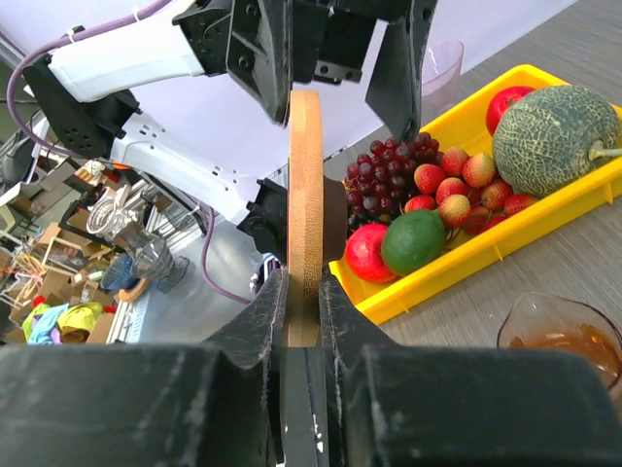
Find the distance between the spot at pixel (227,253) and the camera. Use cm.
80.4

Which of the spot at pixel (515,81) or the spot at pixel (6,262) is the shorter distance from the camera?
spot at pixel (515,81)

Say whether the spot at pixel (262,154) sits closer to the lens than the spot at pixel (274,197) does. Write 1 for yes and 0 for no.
0

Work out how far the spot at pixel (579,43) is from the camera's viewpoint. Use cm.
58.5

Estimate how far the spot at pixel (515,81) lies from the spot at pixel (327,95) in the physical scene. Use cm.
37.3

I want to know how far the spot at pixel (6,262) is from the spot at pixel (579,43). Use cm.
452.3

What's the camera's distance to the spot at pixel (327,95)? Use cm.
79.6

